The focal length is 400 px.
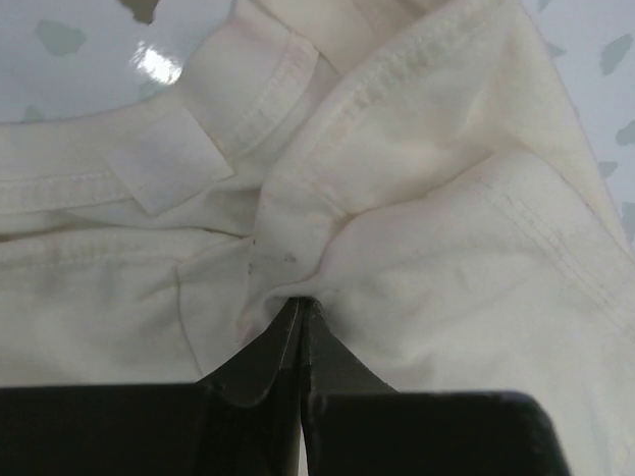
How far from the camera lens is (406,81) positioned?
0.465 ft

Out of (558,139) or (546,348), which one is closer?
(558,139)

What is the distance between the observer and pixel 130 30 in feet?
0.41

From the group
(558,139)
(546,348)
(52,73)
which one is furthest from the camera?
(546,348)

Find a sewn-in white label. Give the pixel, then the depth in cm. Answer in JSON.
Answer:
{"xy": [168, 171], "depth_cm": 13.6}

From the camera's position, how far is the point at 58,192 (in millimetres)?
132

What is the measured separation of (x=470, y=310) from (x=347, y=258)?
2.31 inches

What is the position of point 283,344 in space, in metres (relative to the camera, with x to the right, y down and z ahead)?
(-0.008, 0.026, 0.098)

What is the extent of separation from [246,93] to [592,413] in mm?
210

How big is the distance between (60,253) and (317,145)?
9.6cm

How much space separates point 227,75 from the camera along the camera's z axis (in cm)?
13.2

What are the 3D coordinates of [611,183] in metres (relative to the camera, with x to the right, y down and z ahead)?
(0.125, -0.023, 0.165)

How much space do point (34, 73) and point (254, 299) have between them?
4.02 inches

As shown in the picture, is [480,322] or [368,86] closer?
[368,86]

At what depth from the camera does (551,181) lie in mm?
157

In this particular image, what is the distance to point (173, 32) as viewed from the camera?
128 millimetres

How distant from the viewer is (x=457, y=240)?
0.16 m

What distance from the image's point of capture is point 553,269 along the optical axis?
0.17 meters
